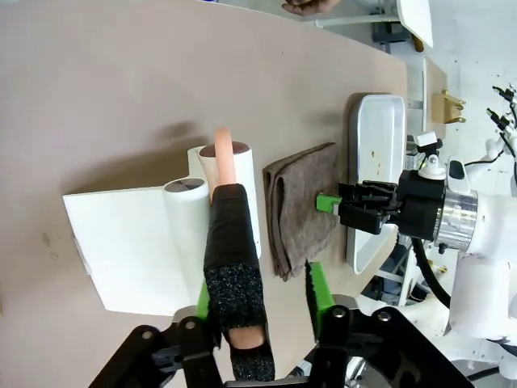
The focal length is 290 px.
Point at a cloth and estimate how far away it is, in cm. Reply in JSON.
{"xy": [300, 229], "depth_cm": 41.0}
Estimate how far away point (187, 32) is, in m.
0.217
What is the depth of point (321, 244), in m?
0.461
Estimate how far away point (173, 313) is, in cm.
20.3
